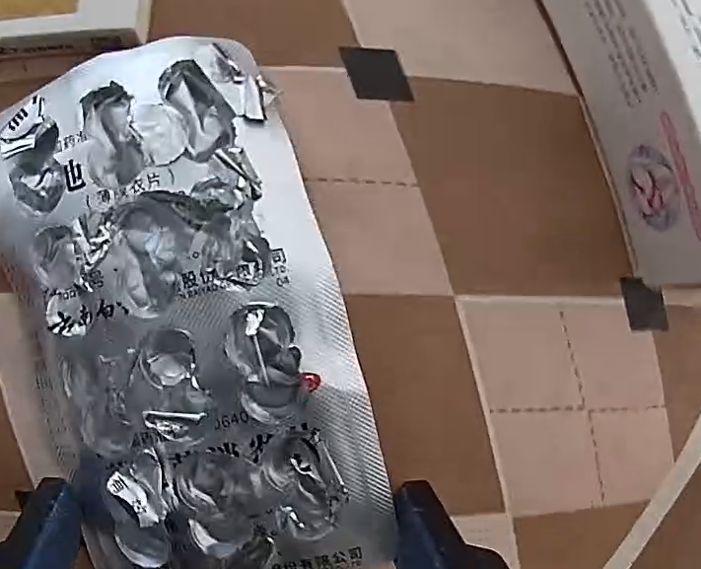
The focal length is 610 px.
Tell me the distance from the viewpoint to the point at x=554, y=44. Reply in plain English. -> The distance from the camera to the point at x=554, y=44 is 12.7 cm.
Determine the distance from the point at x=188, y=518 to the point at x=92, y=164. Reply in plain English. -> The real-world distance between the point at x=188, y=518 and the point at x=92, y=164 is approximately 6.5 cm.
What's the straight distance from the point at x=25, y=4 over to the point at x=460, y=51? Reply in plain English. -> The distance from the point at x=25, y=4 to the point at x=460, y=51 is 8.9 cm.
dist the point at x=611, y=82 to the point at x=233, y=31? Reply in plain English. -> The distance from the point at x=611, y=82 to the point at x=233, y=31 is 8.0 cm.
Is the point at x=188, y=518 at a shallower depth than the point at x=611, y=82? Return a boolean. -> true
